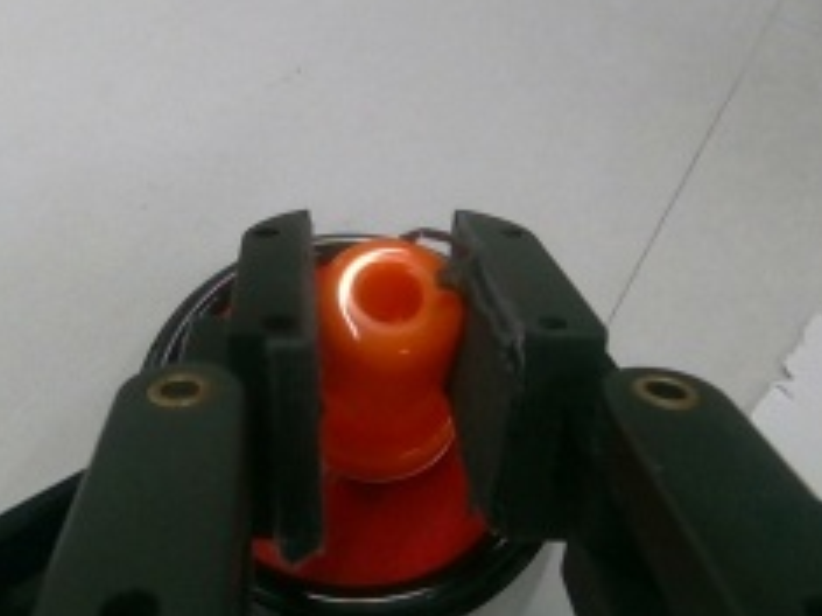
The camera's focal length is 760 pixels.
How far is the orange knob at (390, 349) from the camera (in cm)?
10.2
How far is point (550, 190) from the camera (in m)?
0.157
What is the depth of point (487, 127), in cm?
16.6
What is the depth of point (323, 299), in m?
0.100
